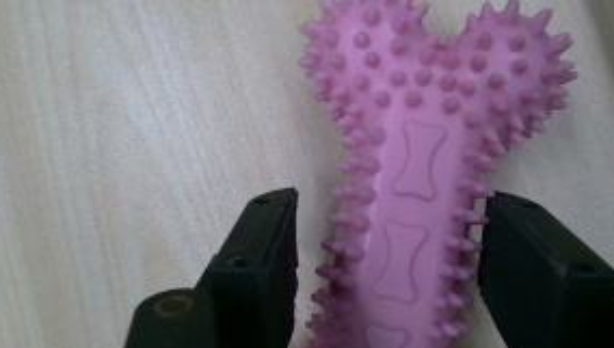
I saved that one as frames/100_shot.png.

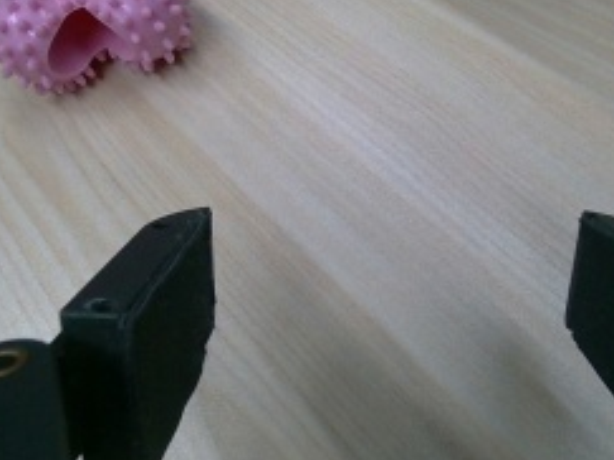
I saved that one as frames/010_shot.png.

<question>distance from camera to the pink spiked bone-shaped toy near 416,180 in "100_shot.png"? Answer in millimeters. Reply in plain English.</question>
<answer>Roughly 93 mm.</answer>
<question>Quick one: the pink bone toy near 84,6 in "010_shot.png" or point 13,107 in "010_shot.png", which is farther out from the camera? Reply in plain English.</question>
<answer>Point 13,107 in "010_shot.png" is the farther one.</answer>
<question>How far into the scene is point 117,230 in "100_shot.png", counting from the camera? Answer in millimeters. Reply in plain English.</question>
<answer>Maybe 130 mm.</answer>
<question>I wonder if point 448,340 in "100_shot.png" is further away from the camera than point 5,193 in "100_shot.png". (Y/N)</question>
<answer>N</answer>
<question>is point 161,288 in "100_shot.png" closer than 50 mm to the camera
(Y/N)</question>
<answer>N</answer>
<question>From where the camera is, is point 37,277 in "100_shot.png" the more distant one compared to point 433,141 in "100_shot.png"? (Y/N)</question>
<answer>Y</answer>
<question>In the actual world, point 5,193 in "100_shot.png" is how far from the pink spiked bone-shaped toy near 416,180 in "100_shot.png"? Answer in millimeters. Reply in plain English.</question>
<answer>Straight line: 113 mm.</answer>
